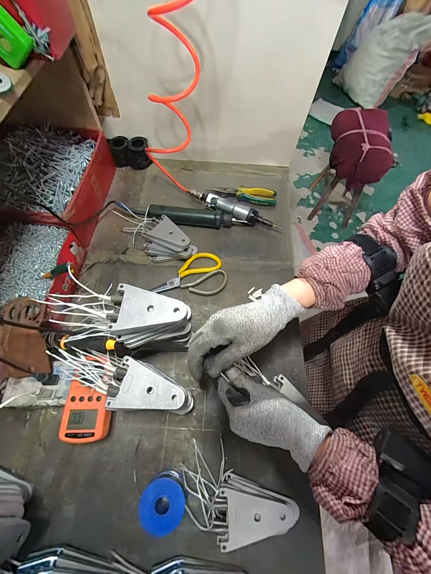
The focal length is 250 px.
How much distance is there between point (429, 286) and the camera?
0.776 ft

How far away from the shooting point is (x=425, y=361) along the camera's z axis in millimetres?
253

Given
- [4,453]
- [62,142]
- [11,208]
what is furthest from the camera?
[62,142]

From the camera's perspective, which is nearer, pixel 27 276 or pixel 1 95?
pixel 1 95

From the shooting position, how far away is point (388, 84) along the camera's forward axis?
6.176 feet

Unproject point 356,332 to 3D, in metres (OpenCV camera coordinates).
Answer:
(0.242, 0.078, 0.428)

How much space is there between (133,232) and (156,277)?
142mm

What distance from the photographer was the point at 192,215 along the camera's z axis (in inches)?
24.63

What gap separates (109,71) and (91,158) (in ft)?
0.64

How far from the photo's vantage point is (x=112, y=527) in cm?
38.3

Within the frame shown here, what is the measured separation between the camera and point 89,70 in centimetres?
54.0

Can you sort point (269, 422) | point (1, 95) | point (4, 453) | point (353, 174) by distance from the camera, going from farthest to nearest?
point (353, 174) → point (4, 453) → point (1, 95) → point (269, 422)

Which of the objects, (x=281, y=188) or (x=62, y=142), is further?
(x=281, y=188)

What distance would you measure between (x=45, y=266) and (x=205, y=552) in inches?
21.82

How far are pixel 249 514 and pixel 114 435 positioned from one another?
0.812 ft

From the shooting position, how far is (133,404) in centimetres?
34.1

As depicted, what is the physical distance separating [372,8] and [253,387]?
2788mm

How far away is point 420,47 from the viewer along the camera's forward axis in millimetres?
1755

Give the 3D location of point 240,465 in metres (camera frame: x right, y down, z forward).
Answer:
(0.043, 0.305, 0.426)

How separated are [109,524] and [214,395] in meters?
0.24

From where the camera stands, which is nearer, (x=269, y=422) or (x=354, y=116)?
(x=269, y=422)

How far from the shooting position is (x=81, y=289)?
549mm

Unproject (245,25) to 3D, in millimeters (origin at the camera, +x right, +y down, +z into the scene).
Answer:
(64, -562, 535)
